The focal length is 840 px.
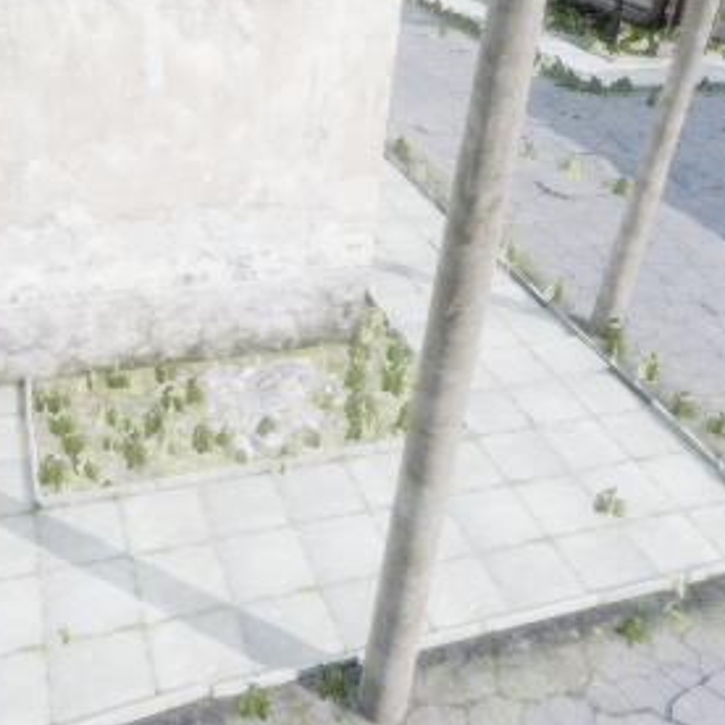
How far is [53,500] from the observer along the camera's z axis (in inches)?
396

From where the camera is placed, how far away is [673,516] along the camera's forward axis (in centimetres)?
1126

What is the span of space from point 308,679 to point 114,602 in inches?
90.3

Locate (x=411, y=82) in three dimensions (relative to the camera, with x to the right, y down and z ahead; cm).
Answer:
(144, -889, 2672)

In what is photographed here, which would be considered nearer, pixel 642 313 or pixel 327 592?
pixel 327 592

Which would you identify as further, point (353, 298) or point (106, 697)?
point (353, 298)

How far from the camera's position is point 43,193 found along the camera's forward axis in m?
10.6

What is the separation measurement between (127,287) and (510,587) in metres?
6.53

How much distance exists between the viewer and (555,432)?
12.5 metres

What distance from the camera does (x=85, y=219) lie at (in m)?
11.0

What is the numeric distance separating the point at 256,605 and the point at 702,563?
548cm

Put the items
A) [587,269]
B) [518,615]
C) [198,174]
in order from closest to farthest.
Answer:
[518,615] → [198,174] → [587,269]

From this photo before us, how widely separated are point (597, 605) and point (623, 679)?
0.93 meters

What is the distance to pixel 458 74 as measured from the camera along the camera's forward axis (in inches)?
1100

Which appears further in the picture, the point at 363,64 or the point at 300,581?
the point at 363,64

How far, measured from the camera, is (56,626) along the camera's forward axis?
872cm

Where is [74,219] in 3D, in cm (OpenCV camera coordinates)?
(-387, -191, 1094)

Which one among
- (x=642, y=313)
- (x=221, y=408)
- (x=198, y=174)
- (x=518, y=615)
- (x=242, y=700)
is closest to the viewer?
(x=242, y=700)

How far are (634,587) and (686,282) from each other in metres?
8.68

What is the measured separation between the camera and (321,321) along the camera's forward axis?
13414 millimetres

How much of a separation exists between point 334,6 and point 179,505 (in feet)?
21.7

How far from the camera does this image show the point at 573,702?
8.77m

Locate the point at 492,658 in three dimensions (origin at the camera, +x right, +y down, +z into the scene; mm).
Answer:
(1340, 3129, 9092)
